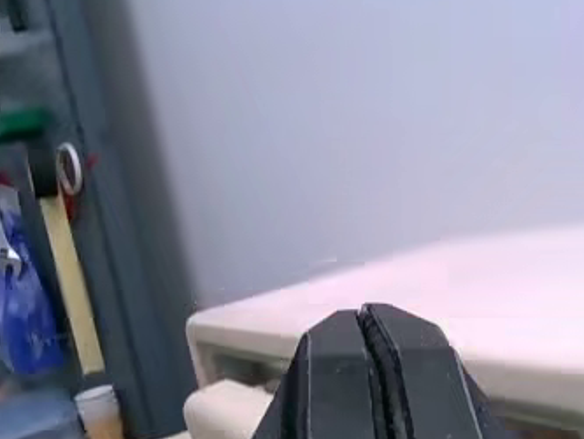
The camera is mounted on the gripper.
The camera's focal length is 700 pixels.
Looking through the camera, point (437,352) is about 3.1 inches away.
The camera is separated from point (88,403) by 48.9 inches.
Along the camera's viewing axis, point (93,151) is 45.6 inches out.
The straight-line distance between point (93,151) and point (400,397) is 45.0 inches.
